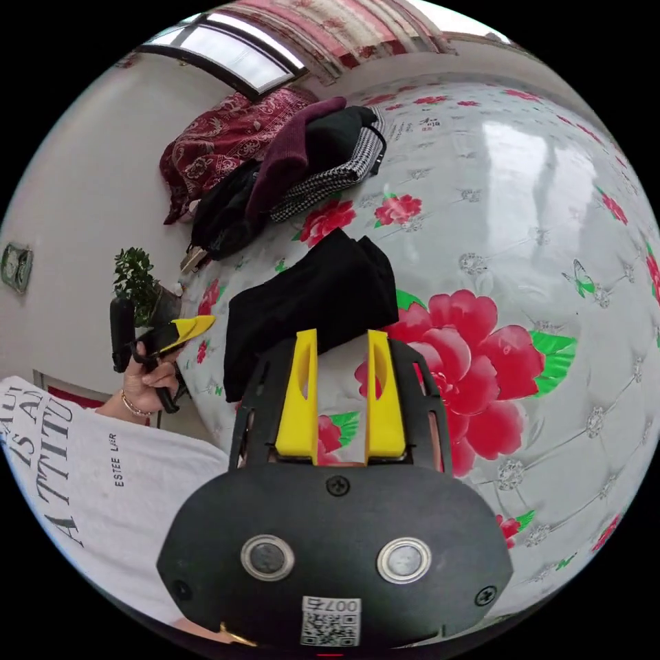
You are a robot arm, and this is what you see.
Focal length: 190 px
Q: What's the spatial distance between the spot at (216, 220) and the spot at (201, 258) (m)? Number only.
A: 0.574
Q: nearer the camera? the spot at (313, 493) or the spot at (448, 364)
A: spot at (313, 493)
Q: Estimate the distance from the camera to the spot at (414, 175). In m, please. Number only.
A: 0.301
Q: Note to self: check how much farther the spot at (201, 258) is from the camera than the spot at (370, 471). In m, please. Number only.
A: 0.890
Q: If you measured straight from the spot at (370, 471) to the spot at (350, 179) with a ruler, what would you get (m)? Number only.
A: 0.502
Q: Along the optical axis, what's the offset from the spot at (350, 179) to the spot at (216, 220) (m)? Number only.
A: 0.162
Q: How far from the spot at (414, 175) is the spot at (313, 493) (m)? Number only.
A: 0.499
